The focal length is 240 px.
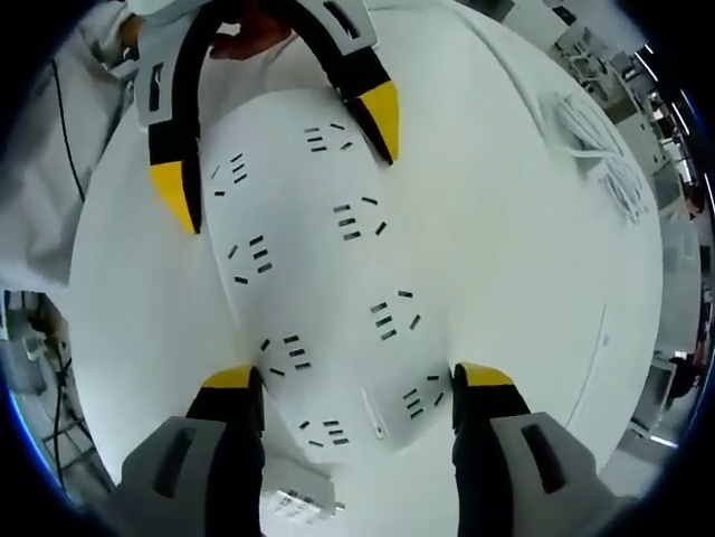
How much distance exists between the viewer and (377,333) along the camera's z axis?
10.1cm

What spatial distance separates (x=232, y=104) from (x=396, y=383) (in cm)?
21.1

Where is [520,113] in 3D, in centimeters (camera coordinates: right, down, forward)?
(15.8, -14.9, 15.1)

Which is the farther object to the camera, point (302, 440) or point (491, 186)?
point (491, 186)

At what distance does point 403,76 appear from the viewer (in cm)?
14.1

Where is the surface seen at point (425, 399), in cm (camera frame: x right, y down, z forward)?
(3.4, 6.7, 10.2)

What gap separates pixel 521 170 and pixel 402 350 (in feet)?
0.546

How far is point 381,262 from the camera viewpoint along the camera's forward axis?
106 millimetres

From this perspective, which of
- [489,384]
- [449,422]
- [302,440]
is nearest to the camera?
[489,384]

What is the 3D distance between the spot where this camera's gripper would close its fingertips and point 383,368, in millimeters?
30

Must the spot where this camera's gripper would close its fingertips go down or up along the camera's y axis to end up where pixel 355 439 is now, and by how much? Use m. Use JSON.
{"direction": "down", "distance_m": 0.031}

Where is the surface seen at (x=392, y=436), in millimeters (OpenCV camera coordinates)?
(18, 87, 97)

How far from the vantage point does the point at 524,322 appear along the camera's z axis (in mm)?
137

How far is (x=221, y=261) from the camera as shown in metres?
0.103

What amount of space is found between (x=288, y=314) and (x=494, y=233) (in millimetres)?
136

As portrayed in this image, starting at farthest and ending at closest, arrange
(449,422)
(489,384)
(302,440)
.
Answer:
(449,422) → (302,440) → (489,384)

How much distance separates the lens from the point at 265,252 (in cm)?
10.1

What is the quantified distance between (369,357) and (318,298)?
0.034 metres

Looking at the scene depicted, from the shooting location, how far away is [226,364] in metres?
0.119

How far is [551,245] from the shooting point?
0.144m

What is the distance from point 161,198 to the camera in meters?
0.120

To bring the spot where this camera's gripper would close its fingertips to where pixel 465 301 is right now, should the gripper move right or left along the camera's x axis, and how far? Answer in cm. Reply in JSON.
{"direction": "right", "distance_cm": 5.5}

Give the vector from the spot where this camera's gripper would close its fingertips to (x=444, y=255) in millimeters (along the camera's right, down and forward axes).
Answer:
(40, -62, 7)

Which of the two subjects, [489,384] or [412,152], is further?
[412,152]

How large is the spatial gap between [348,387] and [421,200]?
111mm

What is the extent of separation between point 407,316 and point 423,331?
0.040ft

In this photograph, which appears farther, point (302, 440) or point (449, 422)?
point (449, 422)
